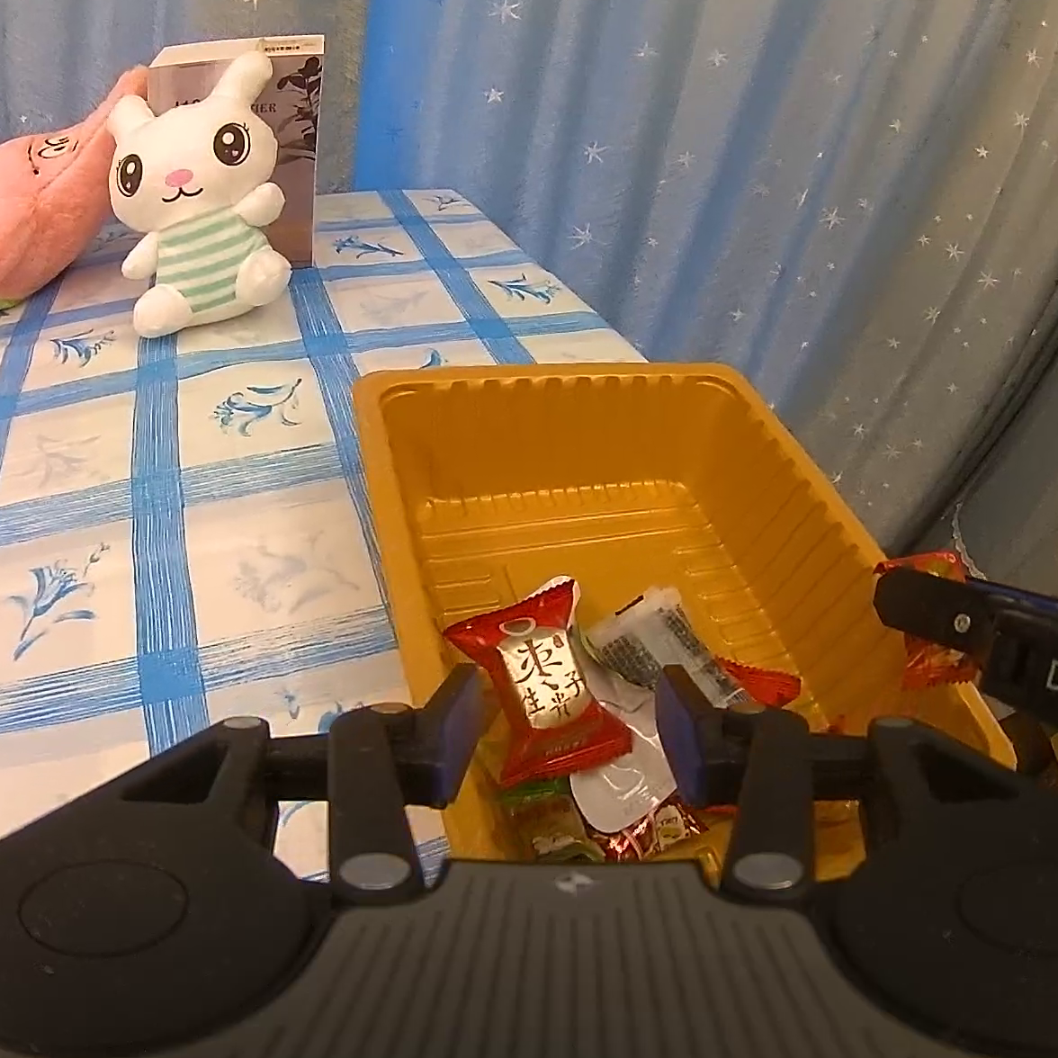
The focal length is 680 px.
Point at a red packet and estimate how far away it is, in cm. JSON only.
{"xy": [562, 732], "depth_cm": 22.3}
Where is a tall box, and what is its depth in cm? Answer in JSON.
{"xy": [187, 70], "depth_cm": 34.4}
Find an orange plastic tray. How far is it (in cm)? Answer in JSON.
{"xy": [623, 480], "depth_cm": 38.5}
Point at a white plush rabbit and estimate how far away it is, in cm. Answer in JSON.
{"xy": [192, 172], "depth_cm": 33.9}
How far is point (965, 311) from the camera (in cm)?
95.4
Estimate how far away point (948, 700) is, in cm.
24.3
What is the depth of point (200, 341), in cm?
39.8
